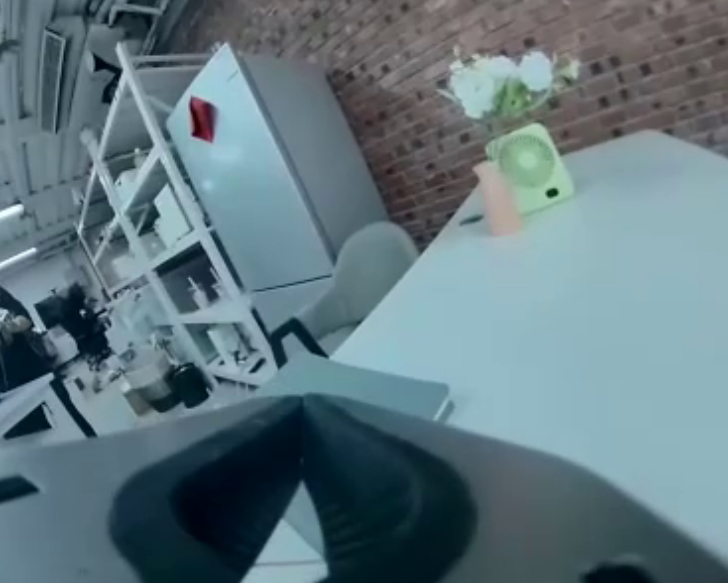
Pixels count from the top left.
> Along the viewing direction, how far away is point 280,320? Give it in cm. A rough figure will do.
Its depth is about 126 cm.
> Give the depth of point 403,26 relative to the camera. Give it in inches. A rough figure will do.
The camera is 38 in from point 403,26.
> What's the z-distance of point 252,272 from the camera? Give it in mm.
It's 1181 mm away.
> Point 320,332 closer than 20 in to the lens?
No
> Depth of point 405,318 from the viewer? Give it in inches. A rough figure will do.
Roughly 17 in.
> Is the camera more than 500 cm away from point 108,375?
No
